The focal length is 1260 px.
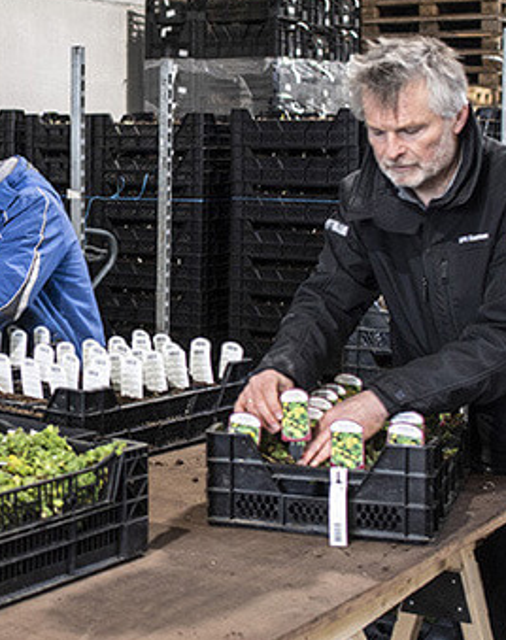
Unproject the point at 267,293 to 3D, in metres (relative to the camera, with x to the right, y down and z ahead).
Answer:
(0.08, -0.16, 7.41)

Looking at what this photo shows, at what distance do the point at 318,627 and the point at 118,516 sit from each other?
487 mm

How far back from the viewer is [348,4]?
9755mm

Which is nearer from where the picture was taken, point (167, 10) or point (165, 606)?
point (165, 606)

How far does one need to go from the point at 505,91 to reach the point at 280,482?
15.4 feet

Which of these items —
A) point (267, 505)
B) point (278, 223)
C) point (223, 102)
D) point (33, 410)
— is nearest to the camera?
point (267, 505)

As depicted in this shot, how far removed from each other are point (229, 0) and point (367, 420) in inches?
272

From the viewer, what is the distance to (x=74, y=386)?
10.6ft

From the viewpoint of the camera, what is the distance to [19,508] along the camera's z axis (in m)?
2.27

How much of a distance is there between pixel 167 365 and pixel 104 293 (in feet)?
14.5

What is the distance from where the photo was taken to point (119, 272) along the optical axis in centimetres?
780

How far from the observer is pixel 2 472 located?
238 cm

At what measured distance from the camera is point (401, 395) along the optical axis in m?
2.74

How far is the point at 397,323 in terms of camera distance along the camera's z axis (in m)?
3.21

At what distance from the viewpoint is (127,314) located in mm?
7821

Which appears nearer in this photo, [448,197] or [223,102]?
[448,197]

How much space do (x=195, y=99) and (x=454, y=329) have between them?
6500 mm

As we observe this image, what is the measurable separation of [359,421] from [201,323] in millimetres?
4960

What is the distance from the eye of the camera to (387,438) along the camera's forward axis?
265 cm

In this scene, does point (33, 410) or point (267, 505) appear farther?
point (33, 410)

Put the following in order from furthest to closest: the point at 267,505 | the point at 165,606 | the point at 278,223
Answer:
the point at 278,223
the point at 267,505
the point at 165,606

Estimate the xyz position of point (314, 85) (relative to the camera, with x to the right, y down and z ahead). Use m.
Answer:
(0.45, -1.70, 9.10)

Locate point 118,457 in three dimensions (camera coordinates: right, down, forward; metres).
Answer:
(-0.26, 0.27, 2.44)
